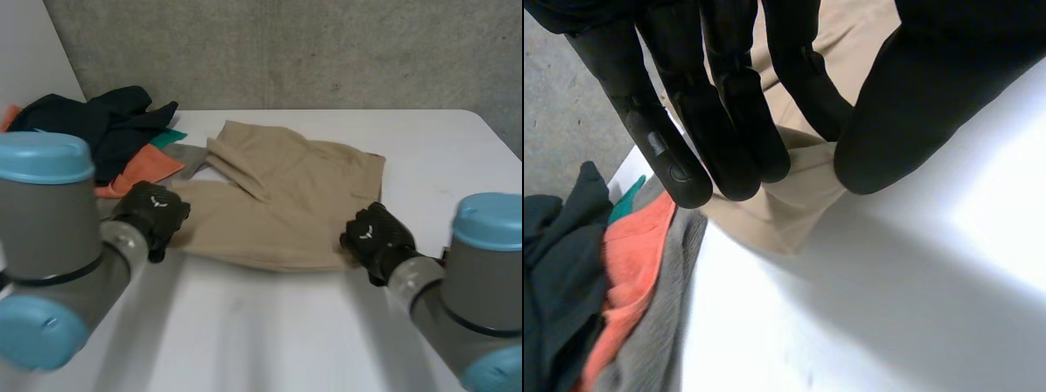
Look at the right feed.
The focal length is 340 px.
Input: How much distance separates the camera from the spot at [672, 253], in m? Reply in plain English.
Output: The spot at [672, 253] lies at roughly 0.320 m from the camera.
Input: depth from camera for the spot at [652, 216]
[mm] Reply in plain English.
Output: In this image, the depth of the spot at [652, 216] is roughly 399 mm.
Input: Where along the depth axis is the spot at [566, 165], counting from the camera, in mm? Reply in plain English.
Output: The spot at [566, 165] has a depth from the camera of 611 mm.
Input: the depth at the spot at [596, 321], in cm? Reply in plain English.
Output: From the viewpoint of this photo, the spot at [596, 321] is 29.4 cm away.
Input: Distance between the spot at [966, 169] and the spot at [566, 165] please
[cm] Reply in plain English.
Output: The distance separating the spot at [966, 169] and the spot at [566, 165] is roughly 64.2 cm.
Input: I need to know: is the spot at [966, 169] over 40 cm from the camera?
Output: no
